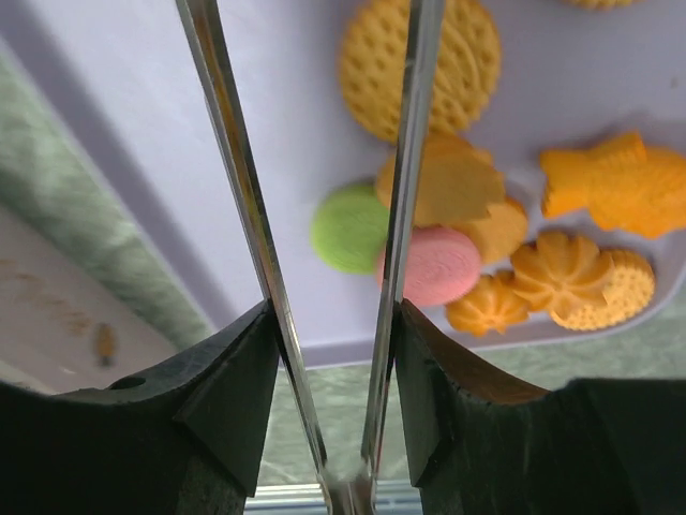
[request] Distance between the surface at (442, 206) and the surface at (573, 91) please
a) 3.3 cm
b) 5.6 cm
c) 9.5 cm
[reply] b)
[request] Which is further off, the surface at (198, 249) or the surface at (442, 206)?
a) the surface at (442, 206)
b) the surface at (198, 249)
[reply] b)
[request] Would the surface at (550, 136) be more than 21 cm from the camera in this shot?
a) Yes
b) No
[reply] b)
[request] Would you say the surface at (542, 106) or the surface at (369, 214) is farther from the camera?
a) the surface at (369, 214)
b) the surface at (542, 106)
[reply] a)
